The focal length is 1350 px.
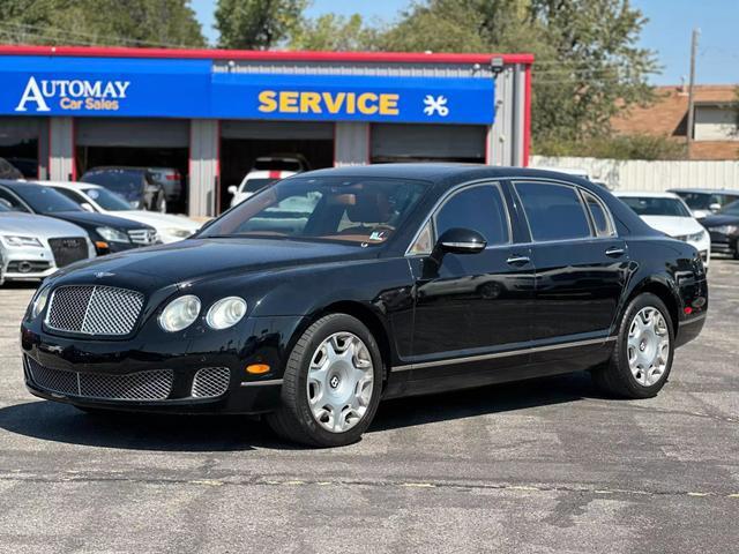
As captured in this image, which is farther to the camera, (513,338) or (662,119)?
(662,119)

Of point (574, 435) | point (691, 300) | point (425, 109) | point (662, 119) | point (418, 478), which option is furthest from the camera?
point (662, 119)

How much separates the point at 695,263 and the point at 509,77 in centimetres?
2840

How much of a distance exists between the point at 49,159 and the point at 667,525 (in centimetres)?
3497

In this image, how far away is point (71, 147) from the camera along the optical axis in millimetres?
38625

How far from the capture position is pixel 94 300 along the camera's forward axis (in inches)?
277

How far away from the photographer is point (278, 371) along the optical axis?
22.4 ft

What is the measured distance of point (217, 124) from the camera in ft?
125

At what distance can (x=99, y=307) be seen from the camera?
7016 mm

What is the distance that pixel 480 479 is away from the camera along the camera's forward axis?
6.48m

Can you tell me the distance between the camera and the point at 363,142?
38.3 m

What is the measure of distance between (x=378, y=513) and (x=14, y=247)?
11.7 meters

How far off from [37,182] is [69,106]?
1732 cm

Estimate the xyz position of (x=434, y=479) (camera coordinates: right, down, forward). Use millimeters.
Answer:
(311, 965, 6438)

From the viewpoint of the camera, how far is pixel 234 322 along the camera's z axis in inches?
266

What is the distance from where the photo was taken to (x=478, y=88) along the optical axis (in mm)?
37062

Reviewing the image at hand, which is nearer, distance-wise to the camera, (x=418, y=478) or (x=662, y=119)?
(x=418, y=478)

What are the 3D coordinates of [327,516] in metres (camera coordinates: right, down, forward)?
(-0.18, 1.01, 5.68)

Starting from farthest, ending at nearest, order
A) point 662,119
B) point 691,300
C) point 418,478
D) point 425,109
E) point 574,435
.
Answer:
point 662,119
point 425,109
point 691,300
point 574,435
point 418,478

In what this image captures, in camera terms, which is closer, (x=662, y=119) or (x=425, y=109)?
(x=425, y=109)

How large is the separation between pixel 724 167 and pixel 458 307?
4316cm

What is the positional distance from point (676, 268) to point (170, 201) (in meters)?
31.0

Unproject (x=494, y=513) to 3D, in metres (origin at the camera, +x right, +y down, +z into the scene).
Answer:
(0.54, 1.02, 5.82)
